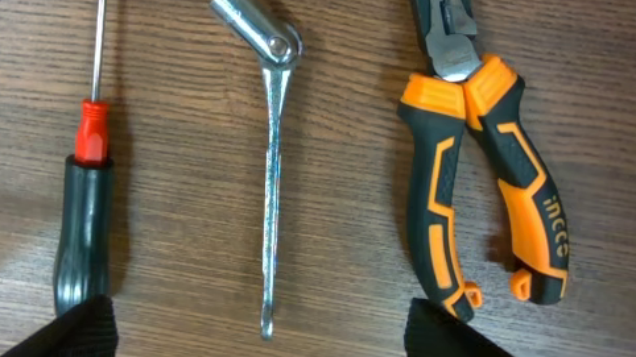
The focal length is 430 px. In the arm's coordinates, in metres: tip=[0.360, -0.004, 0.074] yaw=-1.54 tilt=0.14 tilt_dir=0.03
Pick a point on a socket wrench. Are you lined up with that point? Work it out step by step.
Socket wrench: at (271, 150)
Going straight down, the gripper lands at: (262, 190)
Offset right in the image ≈ 0.003 m
Offset up in the image ≈ 0.017 m
Image right, in the arm's axes = (cos(yaw), sin(yaw)) = (cos(-1.54), sin(-1.54)) = (0.031, -1.000)
Image up, in the arm's axes = (-sin(yaw), cos(yaw)) = (1.000, 0.031)
Move = offset right × image right + offset up × image up = 0.003 × (0.031, -1.000) + 0.017 × (1.000, 0.031) = (0.017, -0.002) m
Goal = tip + move = (0.360, -0.004) + (0.017, -0.002) = (0.377, -0.006) m
Distance to move = √(0.017² + (-0.002)²) = 0.017 m
Lined up (within 0.02 m)? 0.017 < 0.02, so yes
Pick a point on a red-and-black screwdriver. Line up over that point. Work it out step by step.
Red-and-black screwdriver: at (86, 210)
Going straight down, the gripper lands at: (262, 190)
Offset right in the image ≈ -0.068 m
Offset up in the image ≈ -0.005 m
Image right, in the arm's axes = (cos(yaw), sin(yaw)) = (cos(-1.54), sin(-1.54)) = (0.031, -1.000)
Image up, in the arm's axes = (-sin(yaw), cos(yaw)) = (1.000, 0.031)
Move = offset right × image right + offset up × image up = -0.068 × (0.031, -1.000) + (-0.005) × (1.000, 0.031) = (-0.007, 0.068) m
Goal = tip + move = (0.360, -0.004) + (-0.007, 0.068) = (0.353, 0.064) m
Distance to move = √((-0.007)² + 0.068²) = 0.068 m
Already lined up (within 0.02 m)? 0.068 ≥ 0.02, so no
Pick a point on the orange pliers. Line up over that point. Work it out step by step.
Orange pliers: at (520, 165)
Going straight down, the gripper lands at: (262, 190)
Offset right in the image ≈ 0.092 m
Offset up in the image ≈ 0.016 m
Image right, in the arm's axes = (cos(yaw), sin(yaw)) = (cos(-1.54), sin(-1.54)) = (0.031, -1.000)
Image up, in the arm's axes = (-sin(yaw), cos(yaw)) = (1.000, 0.031)
Move = offset right × image right + offset up × image up = 0.092 × (0.031, -1.000) + 0.016 × (1.000, 0.031) = (0.019, -0.092) m
Goal = tip + move = (0.360, -0.004) + (0.019, -0.092) = (0.379, -0.096) m
Distance to move = √(0.019² + (-0.092)²) = 0.094 m
Already lined up (within 0.02 m)? 0.094 ≥ 0.02, so no
